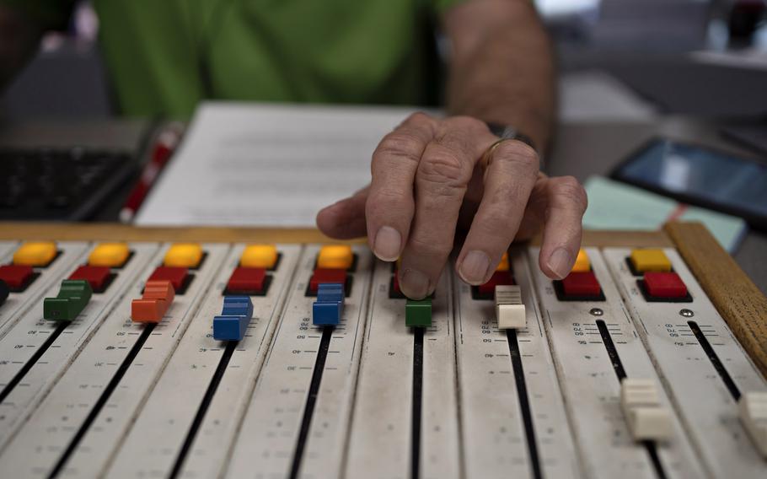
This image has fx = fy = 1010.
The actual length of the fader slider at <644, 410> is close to 26 millimeters.
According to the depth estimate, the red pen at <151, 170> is 680 millimeters from the camera.
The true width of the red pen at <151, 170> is 11 millimeters.
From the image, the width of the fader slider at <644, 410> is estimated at 14 millimeters.
